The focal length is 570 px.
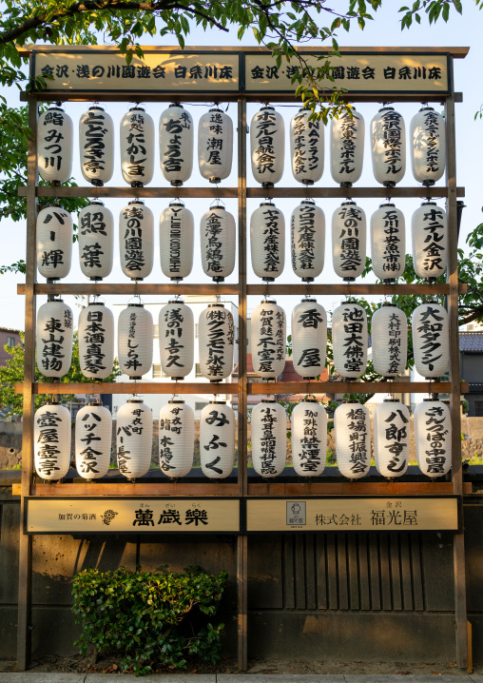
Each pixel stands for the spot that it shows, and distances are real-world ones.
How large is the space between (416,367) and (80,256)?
13.9 feet

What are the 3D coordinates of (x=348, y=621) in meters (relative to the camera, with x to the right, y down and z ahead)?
(1.27, 3.32, 6.76)

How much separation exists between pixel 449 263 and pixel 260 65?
3.36m

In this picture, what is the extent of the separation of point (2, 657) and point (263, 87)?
7.56 m

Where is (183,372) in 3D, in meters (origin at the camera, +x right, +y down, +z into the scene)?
(-0.68, 0.36, 6.71)

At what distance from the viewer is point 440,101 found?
7.11 meters

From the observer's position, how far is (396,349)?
6707 millimetres

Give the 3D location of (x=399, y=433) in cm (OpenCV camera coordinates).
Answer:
(184, 107, 662)

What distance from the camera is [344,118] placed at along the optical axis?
22.3 feet

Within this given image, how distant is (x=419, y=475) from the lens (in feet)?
23.7

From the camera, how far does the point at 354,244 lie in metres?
6.75

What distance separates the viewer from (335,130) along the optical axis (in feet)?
22.5

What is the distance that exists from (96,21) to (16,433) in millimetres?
26971

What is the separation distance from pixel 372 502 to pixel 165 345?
3009 millimetres

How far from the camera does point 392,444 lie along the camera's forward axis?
661cm

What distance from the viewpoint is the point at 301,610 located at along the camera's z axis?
6797 mm

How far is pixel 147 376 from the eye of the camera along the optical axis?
36.4 meters

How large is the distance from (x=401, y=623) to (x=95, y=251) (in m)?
5.70
